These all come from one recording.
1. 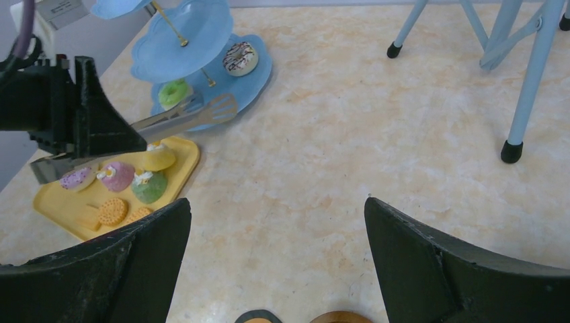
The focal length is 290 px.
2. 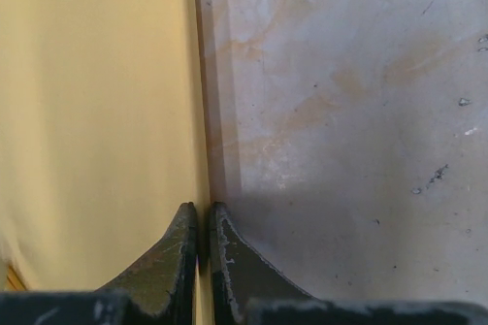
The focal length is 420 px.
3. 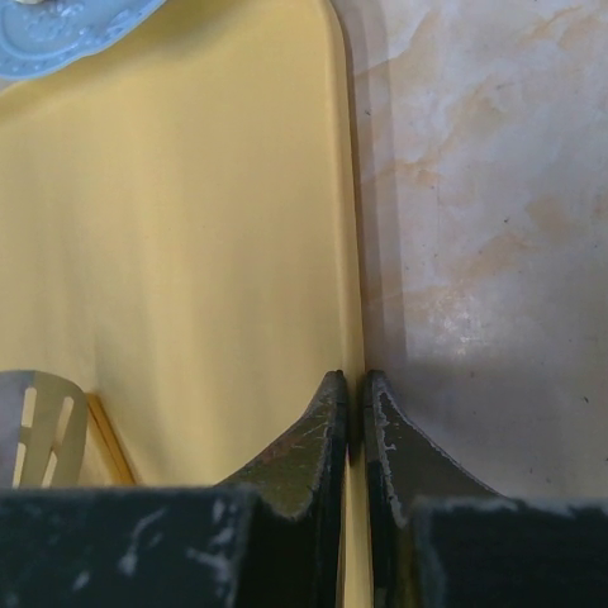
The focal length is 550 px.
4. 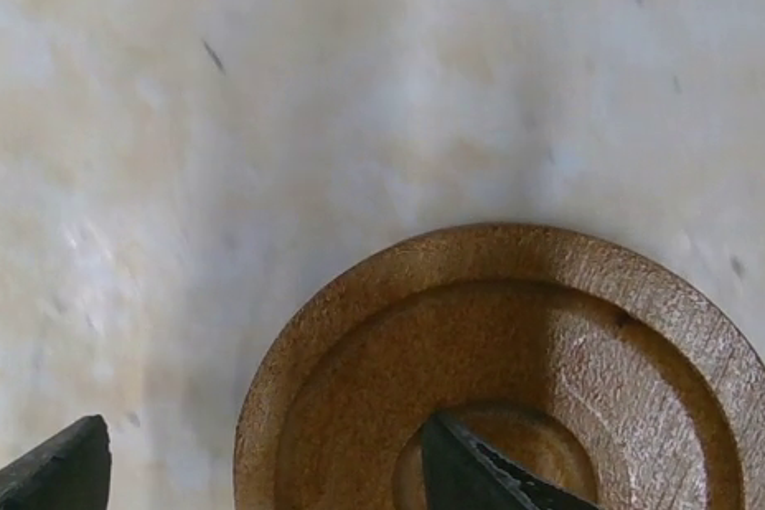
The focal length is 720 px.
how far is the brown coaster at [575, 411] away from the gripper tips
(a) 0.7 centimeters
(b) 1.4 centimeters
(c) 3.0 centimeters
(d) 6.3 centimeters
(d) 6.3 centimeters
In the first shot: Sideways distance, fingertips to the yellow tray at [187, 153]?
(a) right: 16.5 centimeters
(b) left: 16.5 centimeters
(b) left: 16.5 centimeters
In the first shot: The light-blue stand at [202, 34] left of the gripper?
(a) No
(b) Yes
(b) Yes
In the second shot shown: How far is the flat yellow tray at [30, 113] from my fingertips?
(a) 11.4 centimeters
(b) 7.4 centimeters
(a) 11.4 centimeters
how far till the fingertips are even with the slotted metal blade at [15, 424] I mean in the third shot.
2.1 centimeters
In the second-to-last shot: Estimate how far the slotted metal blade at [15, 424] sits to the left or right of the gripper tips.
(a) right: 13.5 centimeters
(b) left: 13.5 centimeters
(b) left: 13.5 centimeters
